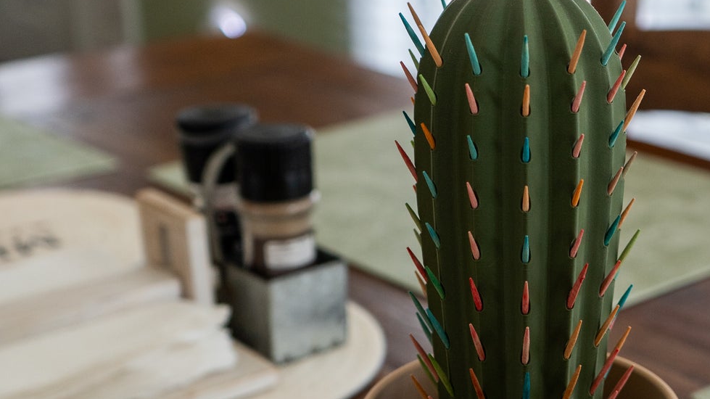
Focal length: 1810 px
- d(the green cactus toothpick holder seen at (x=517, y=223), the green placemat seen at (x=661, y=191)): 62.2 centimetres
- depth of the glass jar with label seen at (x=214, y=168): 90.9 centimetres
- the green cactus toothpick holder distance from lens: 57.5 centimetres
